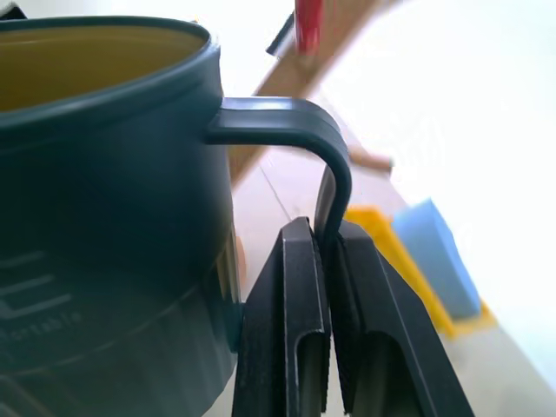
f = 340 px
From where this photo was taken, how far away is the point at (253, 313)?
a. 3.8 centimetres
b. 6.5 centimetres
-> b
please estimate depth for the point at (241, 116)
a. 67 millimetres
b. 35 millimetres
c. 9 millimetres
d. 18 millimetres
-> a
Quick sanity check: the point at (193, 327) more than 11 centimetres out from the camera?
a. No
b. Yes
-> a
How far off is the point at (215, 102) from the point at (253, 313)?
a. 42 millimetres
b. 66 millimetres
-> a
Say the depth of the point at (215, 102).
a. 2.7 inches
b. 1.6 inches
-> a
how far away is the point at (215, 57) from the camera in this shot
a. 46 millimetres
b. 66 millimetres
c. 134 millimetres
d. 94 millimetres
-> b
